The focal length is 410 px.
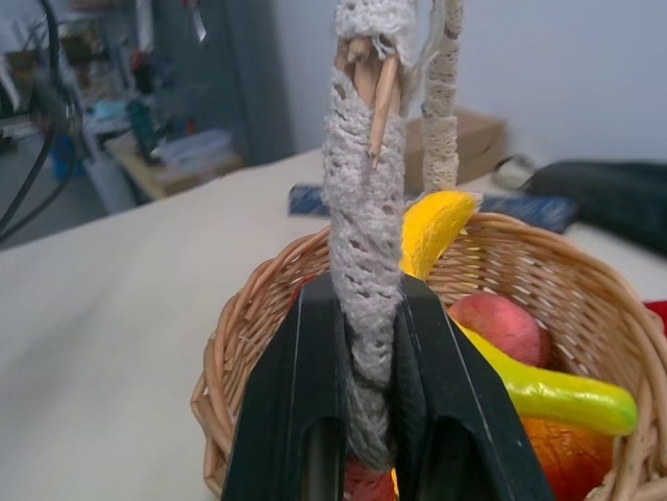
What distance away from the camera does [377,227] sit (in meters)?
0.07

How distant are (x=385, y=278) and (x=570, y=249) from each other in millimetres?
209

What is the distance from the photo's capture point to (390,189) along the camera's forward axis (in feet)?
0.23

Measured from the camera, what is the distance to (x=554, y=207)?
18.72 inches

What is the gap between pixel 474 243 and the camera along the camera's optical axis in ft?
0.91

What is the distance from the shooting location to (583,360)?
0.23m

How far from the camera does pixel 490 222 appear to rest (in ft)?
0.86

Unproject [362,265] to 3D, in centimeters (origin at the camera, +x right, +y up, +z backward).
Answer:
(0.6, -0.3, -7.0)

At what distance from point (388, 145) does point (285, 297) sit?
0.719 feet

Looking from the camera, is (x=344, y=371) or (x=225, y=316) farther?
(x=225, y=316)

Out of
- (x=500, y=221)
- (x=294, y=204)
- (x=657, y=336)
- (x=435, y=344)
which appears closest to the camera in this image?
(x=435, y=344)

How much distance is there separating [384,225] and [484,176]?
651 mm

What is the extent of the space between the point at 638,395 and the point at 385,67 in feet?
0.57

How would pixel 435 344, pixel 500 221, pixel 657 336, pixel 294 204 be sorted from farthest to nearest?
pixel 294 204 → pixel 500 221 → pixel 657 336 → pixel 435 344

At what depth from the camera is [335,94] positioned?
7.1cm

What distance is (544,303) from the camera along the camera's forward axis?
0.825 ft

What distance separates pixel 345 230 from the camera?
7.0 centimetres

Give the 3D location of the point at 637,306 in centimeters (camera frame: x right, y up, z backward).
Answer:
(14.7, -2.7, -19.2)

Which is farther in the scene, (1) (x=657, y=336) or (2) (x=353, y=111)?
(1) (x=657, y=336)

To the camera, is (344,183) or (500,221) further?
(500,221)

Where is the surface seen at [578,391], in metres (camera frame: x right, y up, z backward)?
(0.086, -0.049, -0.139)

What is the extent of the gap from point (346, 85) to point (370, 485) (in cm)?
7.3
